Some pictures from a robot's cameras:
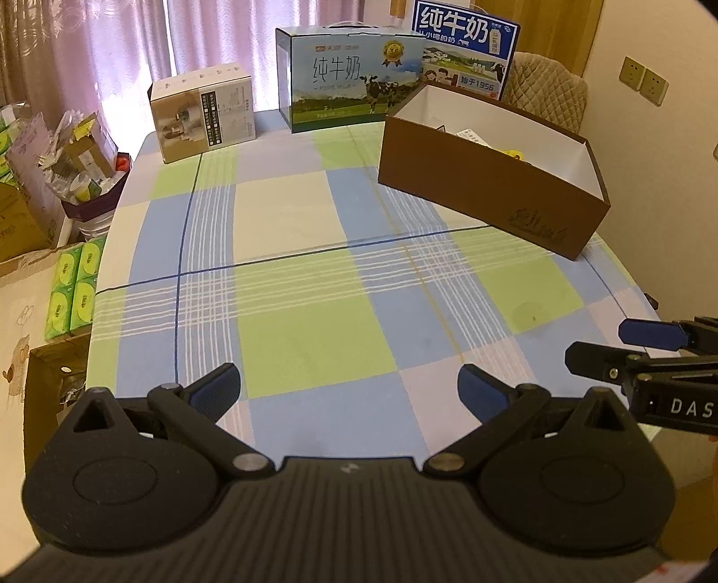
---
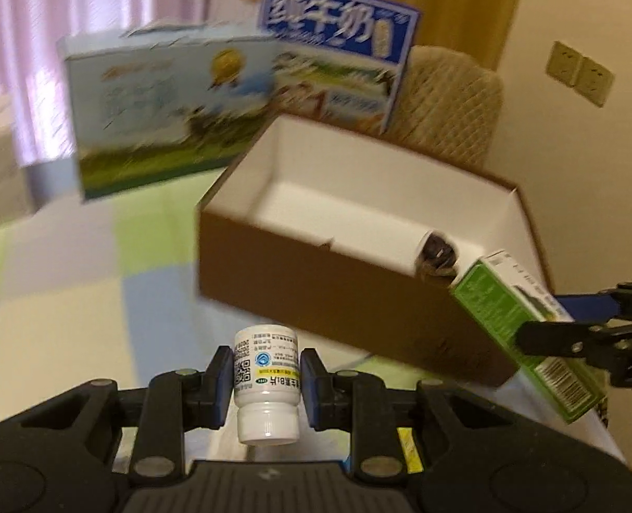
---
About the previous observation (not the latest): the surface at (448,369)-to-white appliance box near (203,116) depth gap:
168 millimetres
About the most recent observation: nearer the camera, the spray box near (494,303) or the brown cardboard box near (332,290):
the spray box
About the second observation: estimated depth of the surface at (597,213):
736 millimetres
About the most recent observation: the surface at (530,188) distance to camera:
890 millimetres
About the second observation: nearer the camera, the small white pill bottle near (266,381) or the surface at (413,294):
the small white pill bottle near (266,381)
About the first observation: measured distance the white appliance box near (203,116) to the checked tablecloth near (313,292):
391 millimetres
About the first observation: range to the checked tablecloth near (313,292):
380 millimetres
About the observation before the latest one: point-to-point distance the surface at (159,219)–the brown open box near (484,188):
477 millimetres
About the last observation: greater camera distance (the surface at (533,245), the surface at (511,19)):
the surface at (511,19)
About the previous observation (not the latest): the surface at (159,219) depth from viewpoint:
438 millimetres
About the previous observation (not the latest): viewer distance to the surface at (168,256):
398 millimetres
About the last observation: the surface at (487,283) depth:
210 millimetres
